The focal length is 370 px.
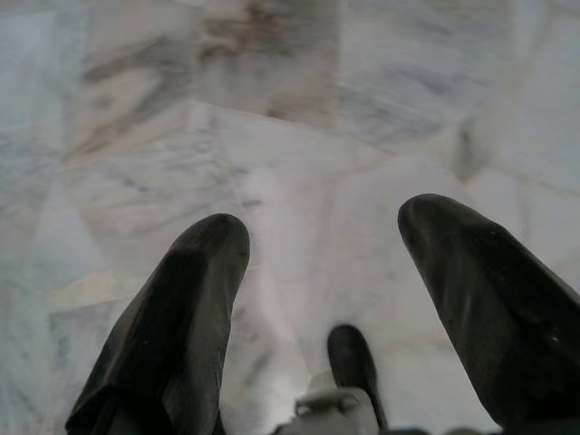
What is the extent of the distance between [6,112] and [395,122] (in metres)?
0.953

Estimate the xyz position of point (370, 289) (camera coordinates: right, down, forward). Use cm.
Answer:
(13.9, 13.1, 64.1)

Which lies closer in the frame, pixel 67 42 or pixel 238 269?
pixel 238 269

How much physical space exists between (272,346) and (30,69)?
91.6 cm

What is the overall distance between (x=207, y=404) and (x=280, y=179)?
2.144 feet

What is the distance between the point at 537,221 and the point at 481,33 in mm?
423

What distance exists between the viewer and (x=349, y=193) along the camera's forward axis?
2.212 ft

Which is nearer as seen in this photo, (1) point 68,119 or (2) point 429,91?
(2) point 429,91

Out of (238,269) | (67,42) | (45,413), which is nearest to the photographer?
(238,269)

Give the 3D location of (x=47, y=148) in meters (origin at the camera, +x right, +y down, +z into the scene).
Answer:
(-0.588, -0.161, 0.883)

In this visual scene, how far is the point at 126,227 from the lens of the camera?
80.2 centimetres

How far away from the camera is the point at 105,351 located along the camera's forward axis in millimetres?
61

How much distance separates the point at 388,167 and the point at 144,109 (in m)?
0.564

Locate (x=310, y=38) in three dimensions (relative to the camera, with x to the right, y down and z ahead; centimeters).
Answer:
(4.4, -39.0, 81.0)

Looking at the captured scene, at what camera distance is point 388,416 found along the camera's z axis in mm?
606

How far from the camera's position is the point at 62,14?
933mm

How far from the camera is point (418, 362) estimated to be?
0.609 meters

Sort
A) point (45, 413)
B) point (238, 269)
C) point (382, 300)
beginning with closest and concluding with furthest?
point (238, 269)
point (382, 300)
point (45, 413)

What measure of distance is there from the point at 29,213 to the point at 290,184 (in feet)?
2.123

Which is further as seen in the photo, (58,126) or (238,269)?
(58,126)

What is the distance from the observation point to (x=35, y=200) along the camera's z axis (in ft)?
2.861

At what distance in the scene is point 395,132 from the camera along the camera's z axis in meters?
0.677

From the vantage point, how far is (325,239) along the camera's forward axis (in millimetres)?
671
